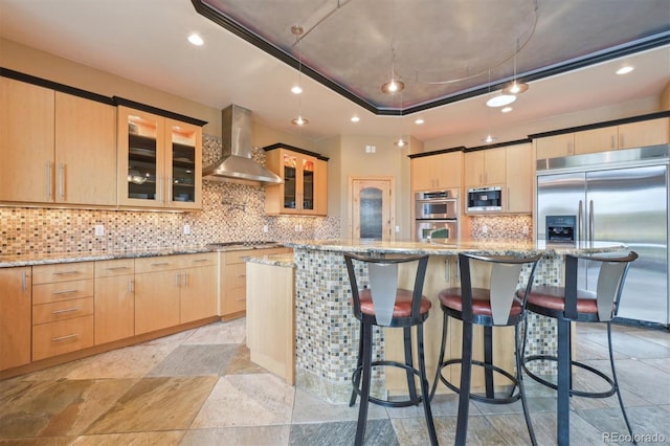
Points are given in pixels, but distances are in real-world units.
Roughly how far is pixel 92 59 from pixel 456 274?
3.87 metres

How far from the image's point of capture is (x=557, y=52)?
9.44 feet

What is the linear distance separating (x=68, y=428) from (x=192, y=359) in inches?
35.8

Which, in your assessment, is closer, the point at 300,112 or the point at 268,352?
the point at 268,352

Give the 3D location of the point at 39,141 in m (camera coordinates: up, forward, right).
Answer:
(0.71, 2.44, -2.58)

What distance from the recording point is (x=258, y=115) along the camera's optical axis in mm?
4207

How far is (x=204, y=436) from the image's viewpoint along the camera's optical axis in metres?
1.61

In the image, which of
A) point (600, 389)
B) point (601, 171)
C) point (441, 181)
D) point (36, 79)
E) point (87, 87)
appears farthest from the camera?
point (441, 181)

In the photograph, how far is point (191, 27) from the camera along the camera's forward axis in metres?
2.30

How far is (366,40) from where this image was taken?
270 centimetres

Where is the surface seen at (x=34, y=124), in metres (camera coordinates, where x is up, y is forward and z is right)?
(0.85, 2.41, -2.59)

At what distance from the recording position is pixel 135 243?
3.25 metres

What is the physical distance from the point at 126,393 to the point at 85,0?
2855 millimetres

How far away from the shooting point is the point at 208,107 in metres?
3.89

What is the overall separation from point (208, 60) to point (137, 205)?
5.50 feet

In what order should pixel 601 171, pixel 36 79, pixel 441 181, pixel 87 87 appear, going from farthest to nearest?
pixel 441 181, pixel 601 171, pixel 87 87, pixel 36 79

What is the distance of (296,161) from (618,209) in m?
4.29

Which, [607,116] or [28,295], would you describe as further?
[607,116]

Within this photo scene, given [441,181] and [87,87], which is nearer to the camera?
[87,87]

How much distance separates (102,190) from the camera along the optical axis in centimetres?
279

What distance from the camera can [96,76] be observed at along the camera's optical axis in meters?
2.94

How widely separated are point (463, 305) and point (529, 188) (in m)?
3.69

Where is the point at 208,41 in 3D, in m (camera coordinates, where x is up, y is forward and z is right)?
(1.60, 2.47, -1.11)
